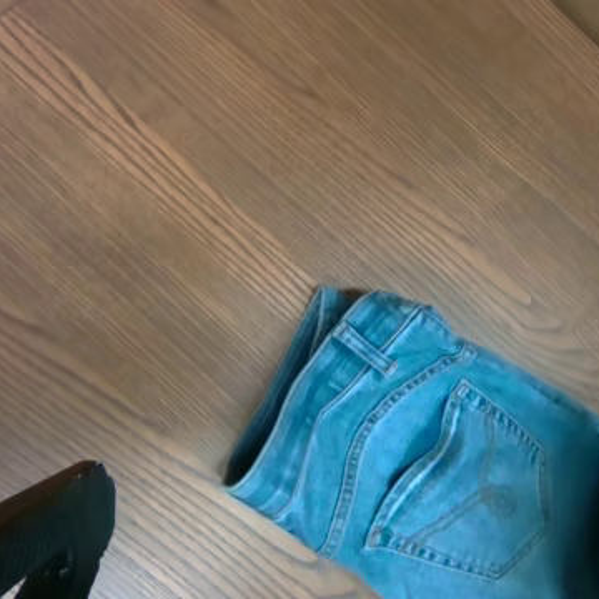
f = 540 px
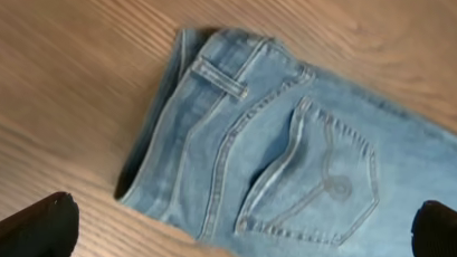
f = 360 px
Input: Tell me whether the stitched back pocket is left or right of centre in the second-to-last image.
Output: Right
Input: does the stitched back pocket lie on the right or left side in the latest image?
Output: Right
